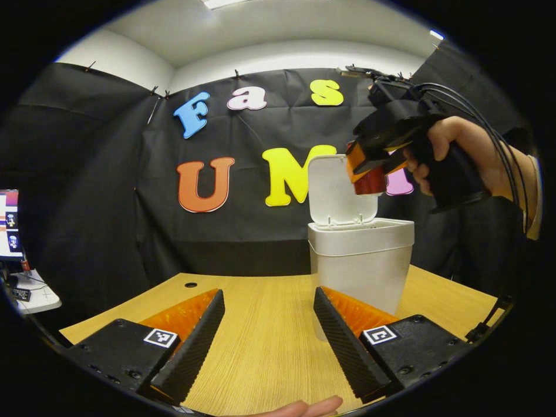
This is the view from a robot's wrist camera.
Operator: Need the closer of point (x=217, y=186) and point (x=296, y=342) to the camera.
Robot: point (x=296, y=342)
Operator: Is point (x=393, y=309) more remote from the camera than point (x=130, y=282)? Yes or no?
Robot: no
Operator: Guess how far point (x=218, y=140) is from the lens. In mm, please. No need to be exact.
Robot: 826 mm
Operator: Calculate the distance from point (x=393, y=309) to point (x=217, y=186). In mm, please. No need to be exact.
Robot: 808 mm
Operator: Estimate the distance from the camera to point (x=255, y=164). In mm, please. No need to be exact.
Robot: 818 mm
